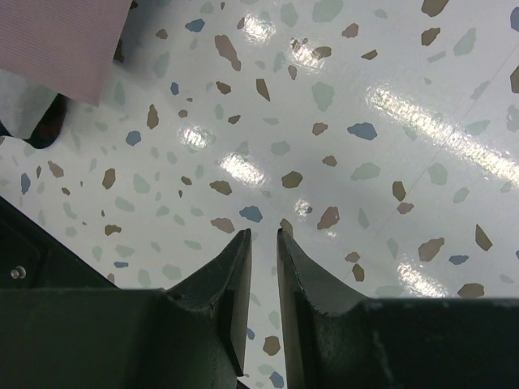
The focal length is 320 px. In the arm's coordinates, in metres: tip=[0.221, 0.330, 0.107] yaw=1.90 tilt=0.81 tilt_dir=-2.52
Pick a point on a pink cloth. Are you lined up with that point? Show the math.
Pink cloth: pixel (58, 44)
Going straight down, the gripper lands at: (300, 210)
Error right in the picture: about -0.125 m
Error up in the picture: about 0.103 m
Picture right, in the arm's axes = (cos(yaw), sin(yaw)) = (cos(1.90), sin(1.90)) = (-0.323, 0.946)
Picture up, in the arm's axes = (-sin(yaw), cos(yaw)) = (-0.946, -0.323)
Move = error right * picture right + error up * picture up = -0.125 * (-0.323, 0.946) + 0.103 * (-0.946, -0.323) = (-0.057, -0.152) m
Target = tip + move = (0.221, 0.330) + (-0.057, -0.152) = (0.164, 0.178) m
Length of the move = sqrt((-0.057)^2 + (-0.152)^2) = 0.162 m
Lined up (within 0.02 m)? 0.162 >= 0.02, so no
